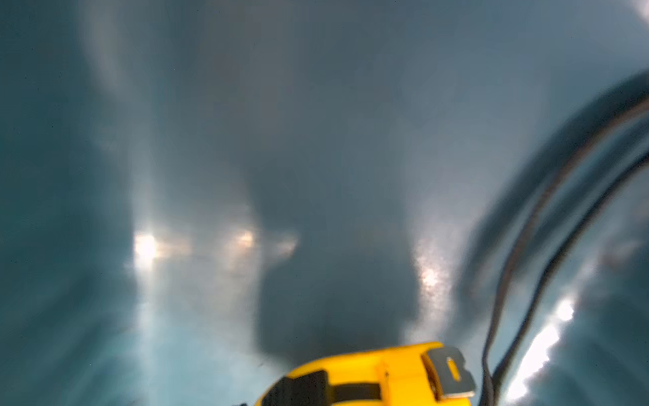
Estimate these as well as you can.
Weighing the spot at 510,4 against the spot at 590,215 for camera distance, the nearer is the spot at 510,4.
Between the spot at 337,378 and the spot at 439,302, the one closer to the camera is the spot at 337,378.
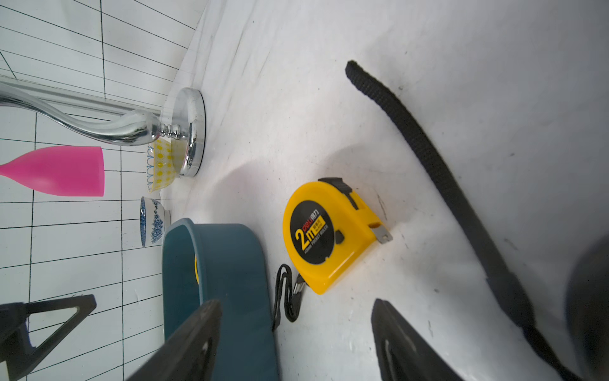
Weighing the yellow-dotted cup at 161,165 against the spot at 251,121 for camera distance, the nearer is the spot at 251,121.
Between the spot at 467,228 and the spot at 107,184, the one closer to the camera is the spot at 467,228.
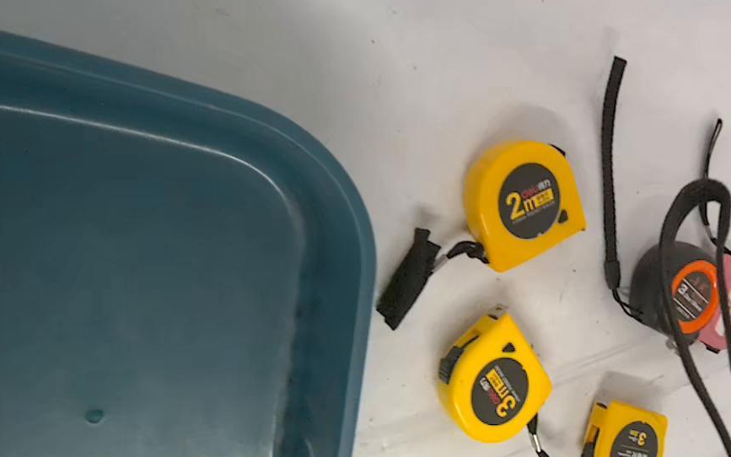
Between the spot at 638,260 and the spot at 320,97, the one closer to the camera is the spot at 320,97.
